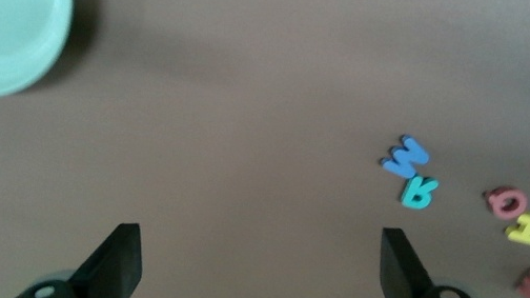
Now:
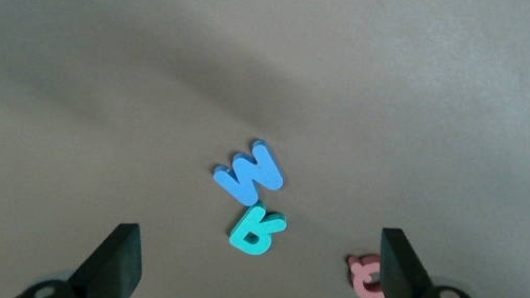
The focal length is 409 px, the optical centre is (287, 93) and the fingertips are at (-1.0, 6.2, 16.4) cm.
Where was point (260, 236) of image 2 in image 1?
[422, 195]
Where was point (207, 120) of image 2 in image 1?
[369, 132]
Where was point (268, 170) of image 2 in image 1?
[418, 152]
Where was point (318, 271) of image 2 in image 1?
[466, 208]
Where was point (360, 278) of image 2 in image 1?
[497, 205]
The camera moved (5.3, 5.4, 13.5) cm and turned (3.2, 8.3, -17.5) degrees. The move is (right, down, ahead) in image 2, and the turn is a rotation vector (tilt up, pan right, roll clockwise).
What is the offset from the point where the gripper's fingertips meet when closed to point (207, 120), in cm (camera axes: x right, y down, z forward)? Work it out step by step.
In image 1: (369, 132)
Lens distortion: small
Without the rotation = (369, 132) rotated by (-3.2, -8.3, 17.5) degrees = (291, 168)
Disparity in x = 291 - 207 = 84 px
Pixels from centre = 291 - 287 = 4 px
Depth = (focal length × move right - pixels from centre × move ahead) / disparity = (409 × 5.3 - 4 × 13.5) / 84 = (2167.7 - 54) / 84 = 2113.7 / 84 = 25.2 cm
Right of the camera = (x - centre x) × depth / focal length = (207 - 287) × 25.2 / 409 = -4.9 cm
Down from the camera = (y - centre y) × depth / focal length = (120 - 93) × 25.2 / 409 = 1.7 cm
Offset = (right, down, depth) - fingertips = (-4.9, 1.7, 25.2) - (-1.0, 6.2, 16.4) = (-3.9, -4.5, 8.8) cm
Between the fingers? no
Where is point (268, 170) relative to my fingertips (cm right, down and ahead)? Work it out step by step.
In image 1: (418, 152)
Lens distortion: small
Without the rotation = (418, 152) rotated by (-3.2, -8.3, 17.5) degrees = (331, 200)
Disparity in x = 331 - 268 = 63 px
Pixels from centre = 331 - 287 = 44 px
Depth = (focal length × move right - pixels from centre × move ahead) / disparity = (409 × 5.3 - 44 × 13.5) / 63 = (2167.7 - 594) / 63 = 1573.7 / 63 = 25.0 cm
Right of the camera = (x - centre x) × depth / focal length = (268 - 287) × 25.0 / 409 = -1.2 cm
Down from the camera = (y - centre y) × depth / focal length = (170 - 93) × 25.0 / 409 = 4.7 cm
Offset = (right, down, depth) - fingertips = (-1.2, 4.7, 25.0) - (-1.0, 6.2, 16.4) = (-0.2, -1.5, 8.6) cm
Between the fingers? no
